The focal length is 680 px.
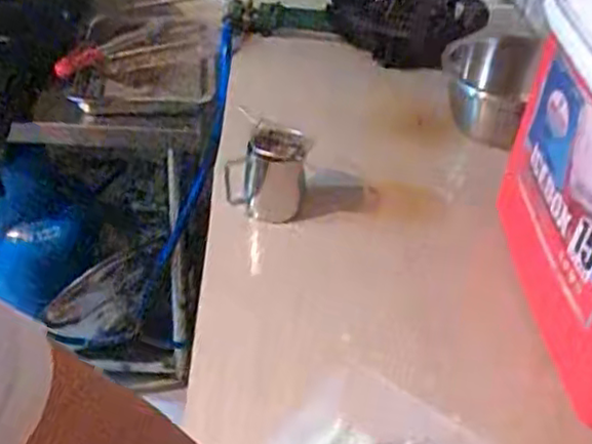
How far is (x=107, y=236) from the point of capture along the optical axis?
1.372m

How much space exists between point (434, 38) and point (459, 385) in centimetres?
65.2

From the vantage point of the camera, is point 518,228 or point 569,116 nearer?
point 569,116

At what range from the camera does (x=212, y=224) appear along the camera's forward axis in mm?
888

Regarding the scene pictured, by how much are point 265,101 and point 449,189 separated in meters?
0.391

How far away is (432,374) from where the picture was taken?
80.2cm

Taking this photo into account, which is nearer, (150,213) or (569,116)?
(569,116)

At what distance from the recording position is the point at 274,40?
1.299 meters

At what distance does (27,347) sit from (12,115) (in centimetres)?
107.8

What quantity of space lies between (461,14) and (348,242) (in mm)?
557

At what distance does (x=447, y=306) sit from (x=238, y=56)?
72.4cm

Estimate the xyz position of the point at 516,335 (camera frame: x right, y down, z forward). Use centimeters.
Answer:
(24.4, 12.7, 76.3)

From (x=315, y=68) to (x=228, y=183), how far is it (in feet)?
1.689

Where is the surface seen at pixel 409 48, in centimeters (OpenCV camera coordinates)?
(19.8, -30.2, 122.1)

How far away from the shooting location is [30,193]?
4.350 ft

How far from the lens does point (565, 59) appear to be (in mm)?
714

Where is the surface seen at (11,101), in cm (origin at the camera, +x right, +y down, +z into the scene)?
(-53.0, -22.5, 126.9)

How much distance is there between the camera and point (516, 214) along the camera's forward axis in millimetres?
798

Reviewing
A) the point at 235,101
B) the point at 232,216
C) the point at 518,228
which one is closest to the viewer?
the point at 518,228

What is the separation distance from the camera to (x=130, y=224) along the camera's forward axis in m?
1.364

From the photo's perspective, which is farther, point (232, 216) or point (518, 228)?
point (232, 216)

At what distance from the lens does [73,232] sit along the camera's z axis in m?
1.368

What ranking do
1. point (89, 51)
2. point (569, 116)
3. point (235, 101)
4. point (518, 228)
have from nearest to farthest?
point (569, 116) < point (518, 228) < point (89, 51) < point (235, 101)
